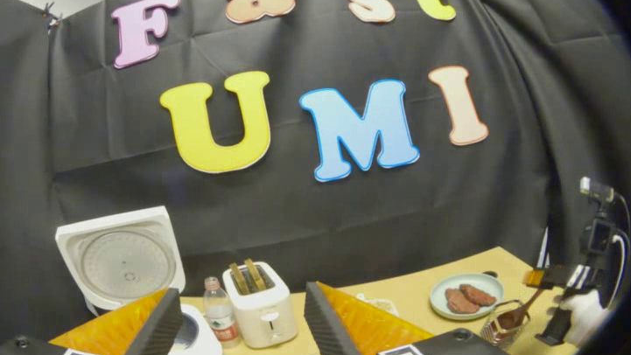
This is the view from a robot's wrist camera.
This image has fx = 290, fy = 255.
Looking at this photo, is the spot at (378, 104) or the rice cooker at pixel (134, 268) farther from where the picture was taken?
The spot at (378, 104).
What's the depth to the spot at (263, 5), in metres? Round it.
About 0.78 metres.
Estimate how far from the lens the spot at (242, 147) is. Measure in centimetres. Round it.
About 81 centimetres.
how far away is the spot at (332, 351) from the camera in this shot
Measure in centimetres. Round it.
About 10 centimetres.
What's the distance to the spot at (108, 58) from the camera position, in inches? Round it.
About 28 inches.
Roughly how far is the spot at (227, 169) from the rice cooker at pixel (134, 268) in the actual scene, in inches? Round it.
About 17 inches.
